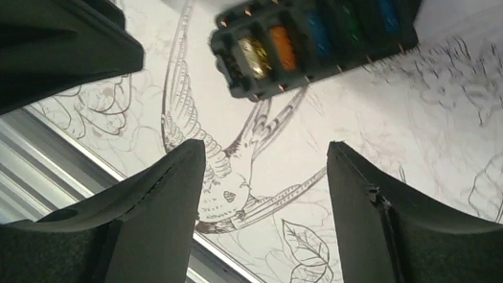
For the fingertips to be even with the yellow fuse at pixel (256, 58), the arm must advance 4.7 cm.
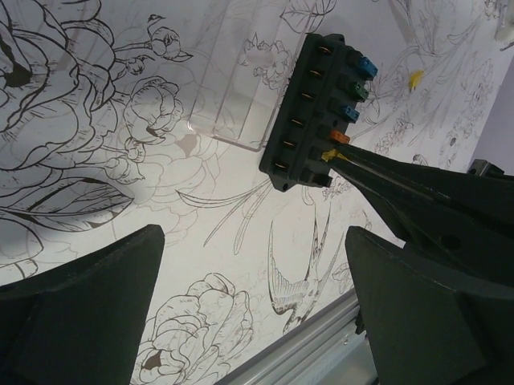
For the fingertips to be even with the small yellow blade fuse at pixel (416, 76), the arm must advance 21.9 cm.
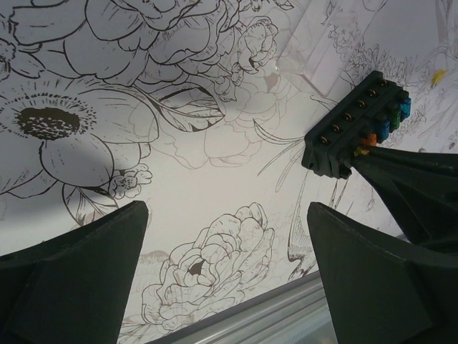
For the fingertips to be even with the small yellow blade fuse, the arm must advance 22.1 cm.
